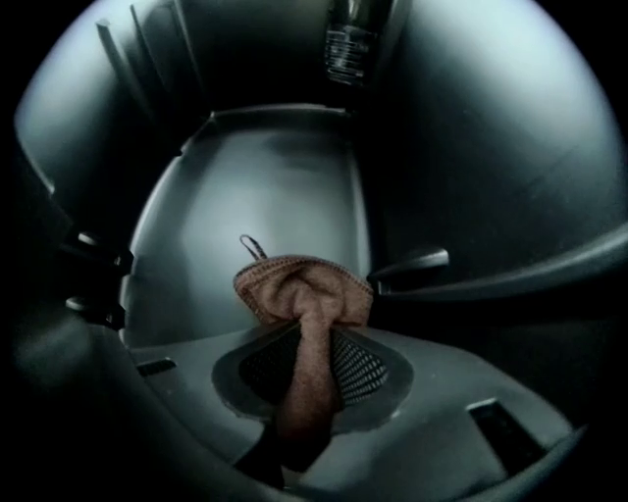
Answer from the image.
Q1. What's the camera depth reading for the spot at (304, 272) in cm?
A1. 11.4 cm

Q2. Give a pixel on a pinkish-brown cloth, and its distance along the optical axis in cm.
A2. (306, 289), 11.1 cm

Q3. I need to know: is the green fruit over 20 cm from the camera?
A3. not in frame

